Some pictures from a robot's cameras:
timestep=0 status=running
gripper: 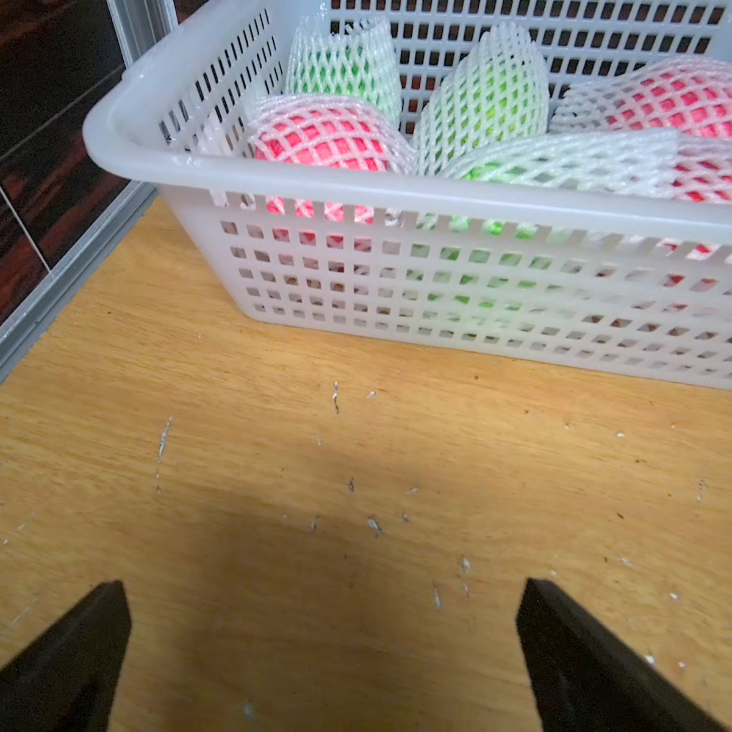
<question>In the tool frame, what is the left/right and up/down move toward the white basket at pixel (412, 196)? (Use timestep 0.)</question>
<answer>right: 2.9 cm, up: 7.6 cm</answer>
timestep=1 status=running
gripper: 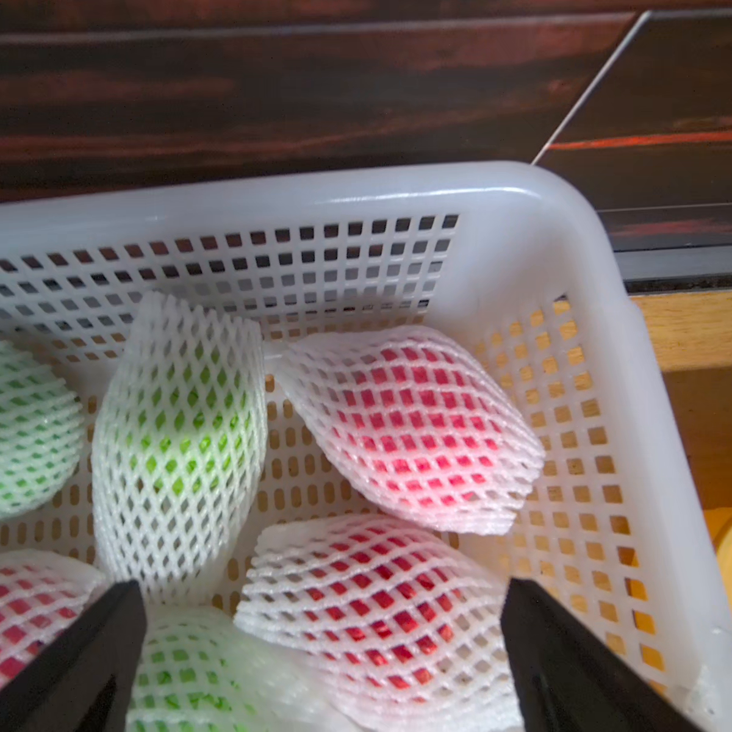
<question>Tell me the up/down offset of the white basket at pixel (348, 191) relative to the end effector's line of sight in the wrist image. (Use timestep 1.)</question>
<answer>up: 7.4 cm</answer>
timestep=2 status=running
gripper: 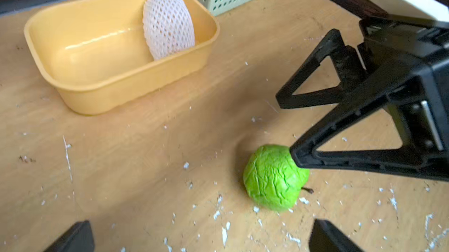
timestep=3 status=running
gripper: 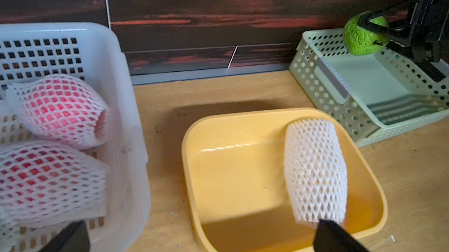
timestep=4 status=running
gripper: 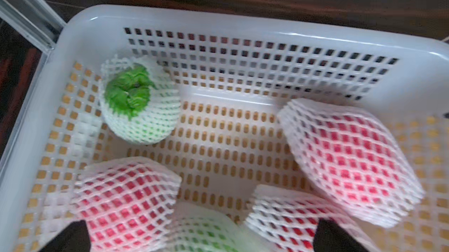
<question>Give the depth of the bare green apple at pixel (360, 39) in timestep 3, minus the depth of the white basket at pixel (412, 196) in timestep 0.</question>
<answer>26.2 cm</answer>
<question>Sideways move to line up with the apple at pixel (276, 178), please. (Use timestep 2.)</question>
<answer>right: 7.4 cm</answer>
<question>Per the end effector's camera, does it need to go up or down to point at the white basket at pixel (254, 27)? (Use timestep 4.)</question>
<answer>up</answer>
